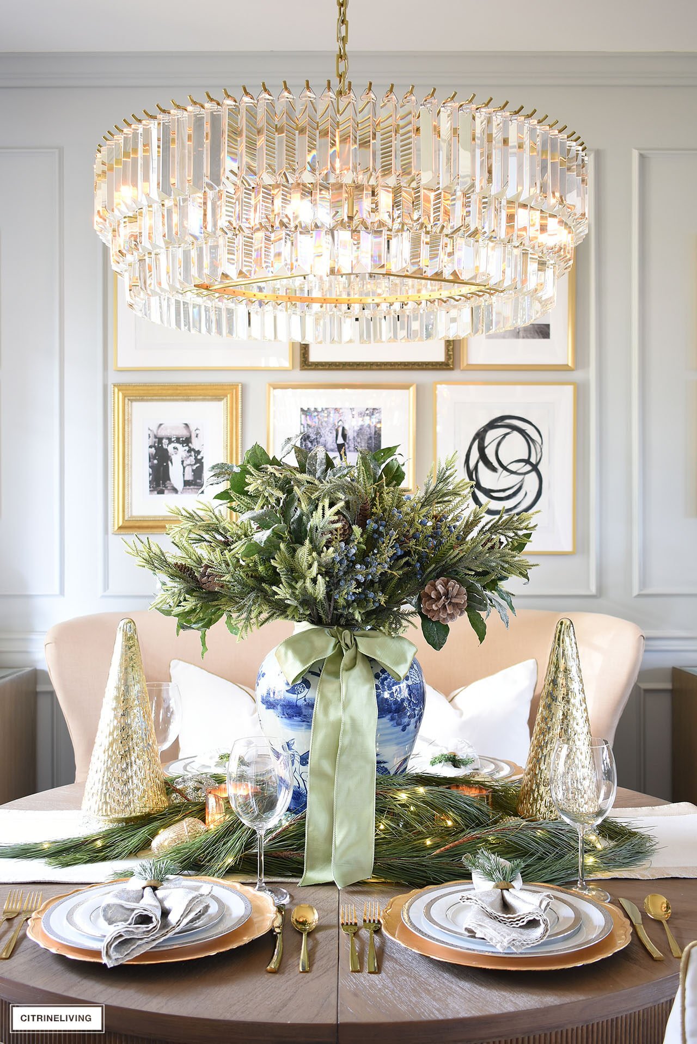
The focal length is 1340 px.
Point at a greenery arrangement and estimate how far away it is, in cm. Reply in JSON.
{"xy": [337, 547], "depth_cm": 204.5}
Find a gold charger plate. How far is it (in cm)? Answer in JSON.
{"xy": [503, 958], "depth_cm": 173.0}
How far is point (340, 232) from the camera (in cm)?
225.2
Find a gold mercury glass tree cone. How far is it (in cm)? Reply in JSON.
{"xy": [124, 740], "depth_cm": 222.8}
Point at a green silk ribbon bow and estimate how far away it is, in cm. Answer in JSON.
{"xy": [343, 743], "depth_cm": 203.0}
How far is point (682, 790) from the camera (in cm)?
383.4
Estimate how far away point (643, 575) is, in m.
3.921
